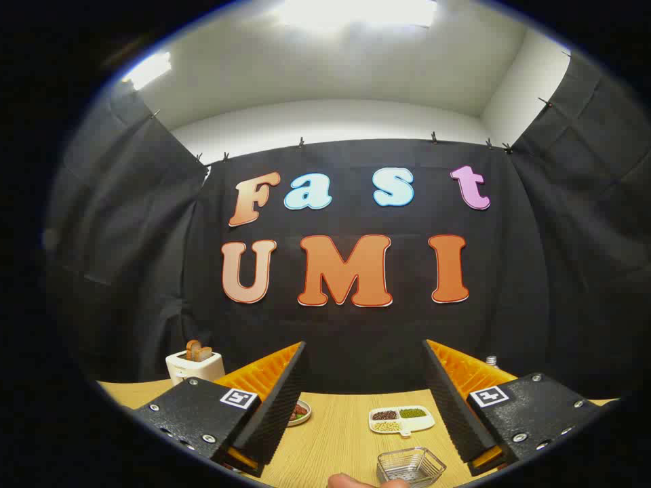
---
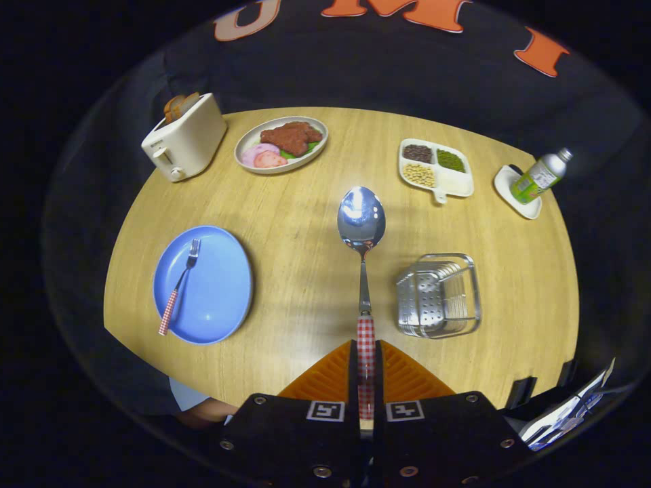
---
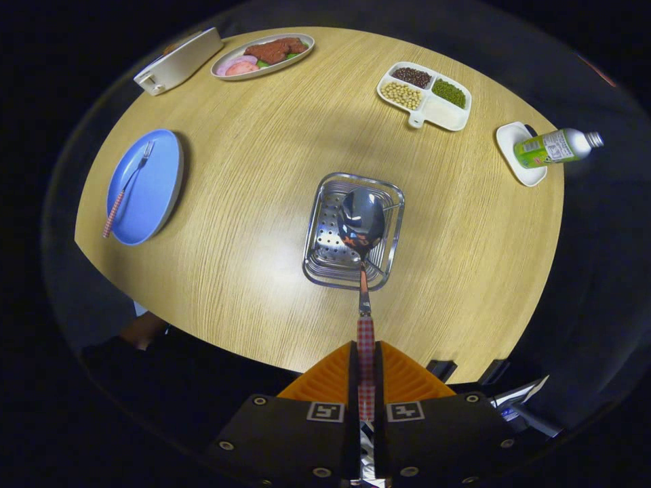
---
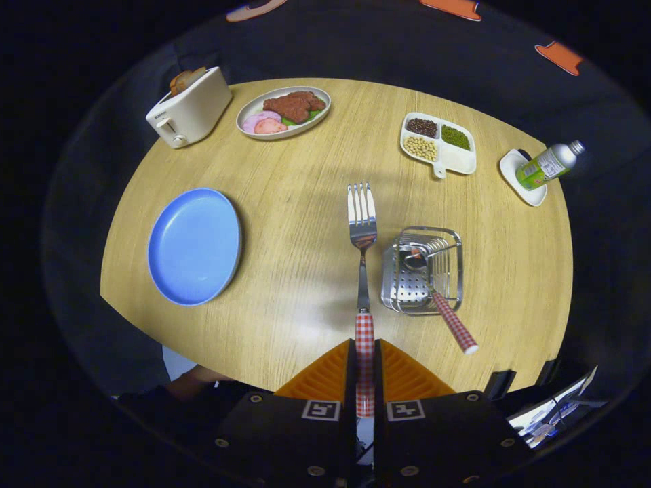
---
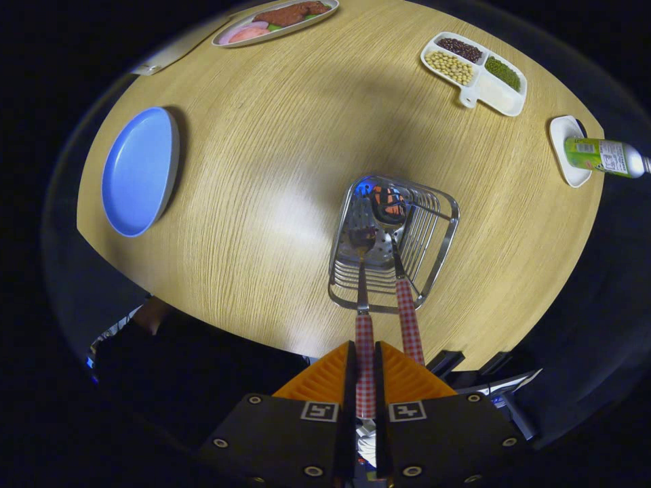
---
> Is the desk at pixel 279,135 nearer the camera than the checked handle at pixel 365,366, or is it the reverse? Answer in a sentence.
It's the checked handle.
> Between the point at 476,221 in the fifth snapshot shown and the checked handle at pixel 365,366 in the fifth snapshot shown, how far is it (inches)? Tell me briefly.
About 8.6 in, straight-line.
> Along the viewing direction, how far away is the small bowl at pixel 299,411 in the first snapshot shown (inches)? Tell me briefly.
16.7 in or so.
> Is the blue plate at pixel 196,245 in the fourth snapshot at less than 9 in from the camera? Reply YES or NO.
NO.
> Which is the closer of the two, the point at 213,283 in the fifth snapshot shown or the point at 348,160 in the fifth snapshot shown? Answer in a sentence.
It looks like the point at 348,160 in the fifth snapshot shown is nearer.
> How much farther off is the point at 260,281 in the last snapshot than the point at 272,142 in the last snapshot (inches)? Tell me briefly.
By about 2.2 in.
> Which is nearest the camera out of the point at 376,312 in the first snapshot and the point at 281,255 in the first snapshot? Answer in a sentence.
That's the point at 376,312 in the first snapshot.
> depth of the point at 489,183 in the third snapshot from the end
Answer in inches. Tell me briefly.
About 10.3 in.
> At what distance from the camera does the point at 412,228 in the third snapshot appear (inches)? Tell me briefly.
Depth: 10.6 in.
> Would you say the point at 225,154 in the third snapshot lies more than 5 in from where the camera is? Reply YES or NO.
YES.
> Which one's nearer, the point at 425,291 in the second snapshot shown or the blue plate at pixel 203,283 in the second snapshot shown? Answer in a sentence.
The point at 425,291 in the second snapshot shown is nearer the lens.
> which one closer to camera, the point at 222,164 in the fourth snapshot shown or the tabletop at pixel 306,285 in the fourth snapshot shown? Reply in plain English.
Closer: the tabletop at pixel 306,285 in the fourth snapshot shown
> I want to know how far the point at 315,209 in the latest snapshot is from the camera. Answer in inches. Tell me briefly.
Around 9.2 in.
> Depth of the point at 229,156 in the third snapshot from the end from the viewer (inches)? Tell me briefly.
Roughly 10.7 in from the viewpoint.
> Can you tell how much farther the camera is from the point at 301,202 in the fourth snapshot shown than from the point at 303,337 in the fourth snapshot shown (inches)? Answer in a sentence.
That's about 2.1 in.
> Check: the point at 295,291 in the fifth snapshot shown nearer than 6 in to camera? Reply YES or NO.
NO.
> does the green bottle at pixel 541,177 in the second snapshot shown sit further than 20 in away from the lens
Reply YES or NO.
NO.
